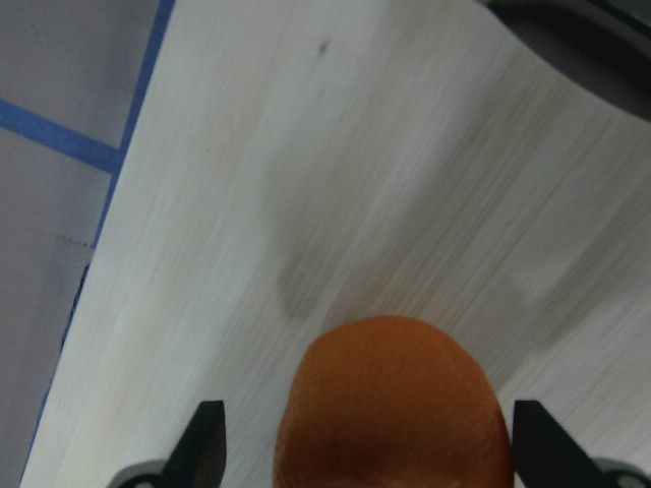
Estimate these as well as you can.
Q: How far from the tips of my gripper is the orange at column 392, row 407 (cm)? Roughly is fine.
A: Close to 4cm.
